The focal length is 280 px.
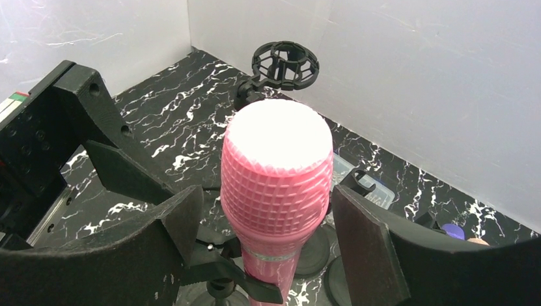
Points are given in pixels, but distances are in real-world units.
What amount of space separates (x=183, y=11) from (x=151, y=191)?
2.474 feet

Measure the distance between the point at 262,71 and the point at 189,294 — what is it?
1.181ft

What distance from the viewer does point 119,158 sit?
174 mm

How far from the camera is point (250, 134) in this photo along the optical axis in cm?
9.6

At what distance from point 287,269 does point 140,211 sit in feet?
1.445

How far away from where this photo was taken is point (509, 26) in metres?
0.456

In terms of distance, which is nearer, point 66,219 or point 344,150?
point 66,219

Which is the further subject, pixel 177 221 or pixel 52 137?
pixel 52 137

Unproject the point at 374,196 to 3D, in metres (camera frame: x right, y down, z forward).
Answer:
(0.211, 0.088, 0.574)

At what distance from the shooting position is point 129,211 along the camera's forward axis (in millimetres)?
512

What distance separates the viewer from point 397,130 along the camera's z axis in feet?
2.195

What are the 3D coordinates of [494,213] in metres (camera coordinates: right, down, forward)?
(0.510, 0.139, 0.635)

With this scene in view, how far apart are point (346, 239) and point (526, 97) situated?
582mm

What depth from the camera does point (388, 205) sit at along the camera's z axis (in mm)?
565

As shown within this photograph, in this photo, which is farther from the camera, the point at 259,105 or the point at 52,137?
the point at 52,137

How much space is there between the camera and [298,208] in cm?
9.8

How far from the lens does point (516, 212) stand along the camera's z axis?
0.627m

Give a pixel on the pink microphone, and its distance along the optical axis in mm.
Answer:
[277,171], 88 mm
